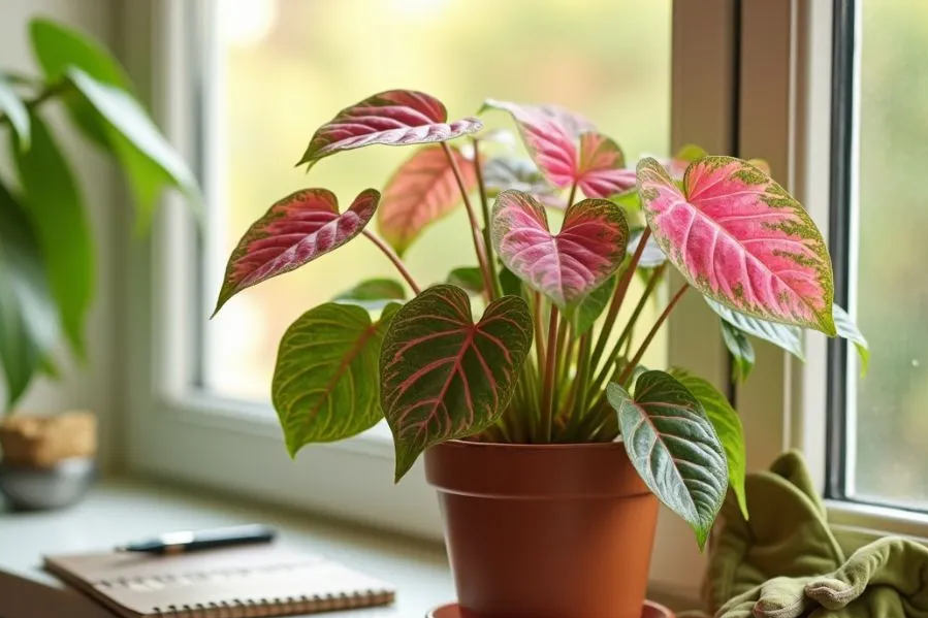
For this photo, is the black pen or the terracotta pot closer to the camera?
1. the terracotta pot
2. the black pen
1

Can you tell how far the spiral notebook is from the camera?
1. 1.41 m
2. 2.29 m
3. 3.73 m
1

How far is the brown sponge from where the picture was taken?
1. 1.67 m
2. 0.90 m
1

